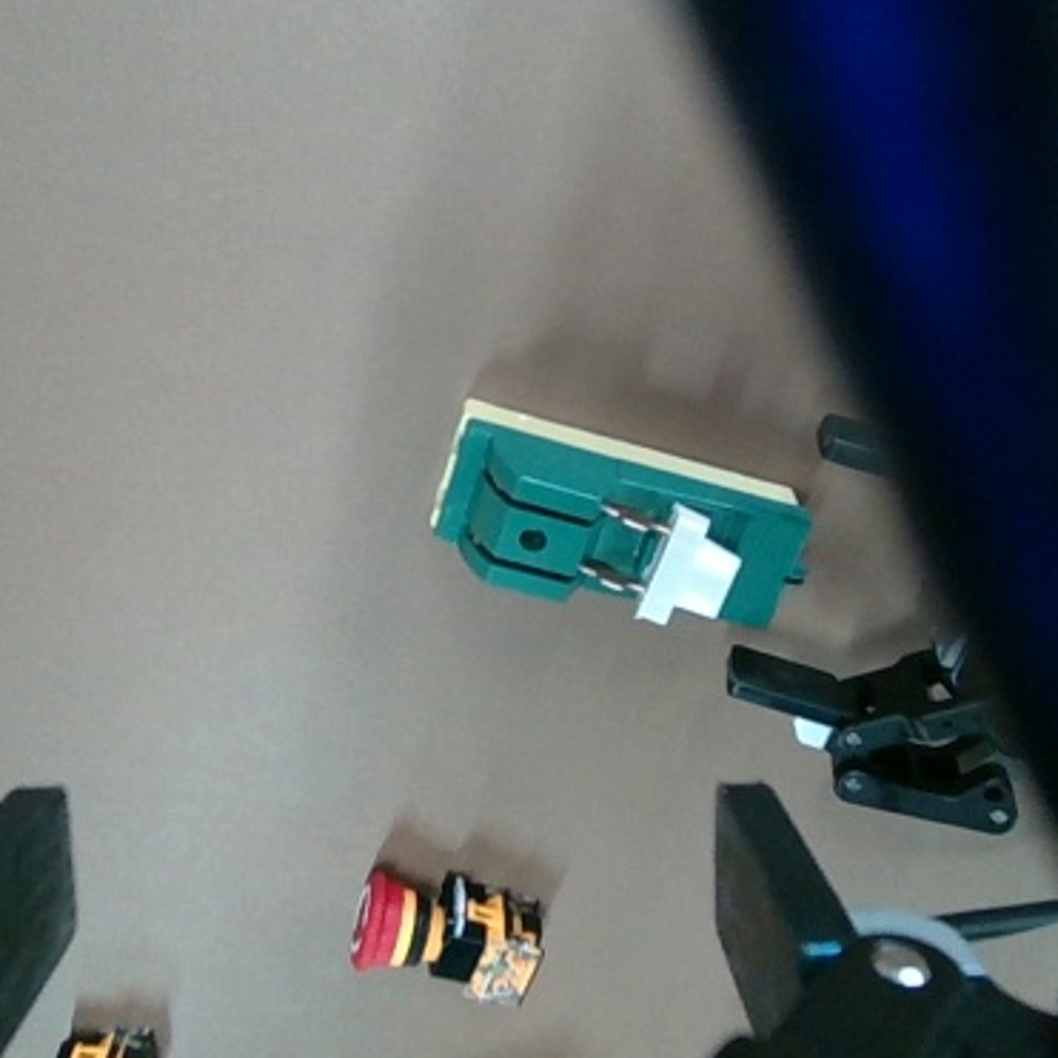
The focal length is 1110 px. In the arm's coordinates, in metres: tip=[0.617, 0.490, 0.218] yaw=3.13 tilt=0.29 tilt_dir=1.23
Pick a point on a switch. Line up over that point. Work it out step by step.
Switch: at (625, 531)
Going straight down, the gripper lands at: (491, 343)
Offset right in the image ≈ 0.046 m
Offset up in the image ≈ -0.051 m
Image right, in the arm's axes = (cos(yaw), sin(yaw)) = (cos(3.13), sin(3.13)) = (-1.000, 0.012)
Image up, in the arm's axes = (-sin(yaw), cos(yaw)) = (-0.012, -1.000)
Move = offset right · image right + offset up · image up = 0.046 · (-1.000, 0.012) + (-0.051) · (-0.012, -1.000) = (-0.045, 0.052) m
Target = tip + move = (0.617, 0.490) + (-0.045, 0.052) = (0.572, 0.542) m
Distance to move = √((-0.045)² + 0.052²) = 0.069 m
Already lined up (within 0.02 m)? 0.069 ≥ 0.02, so no
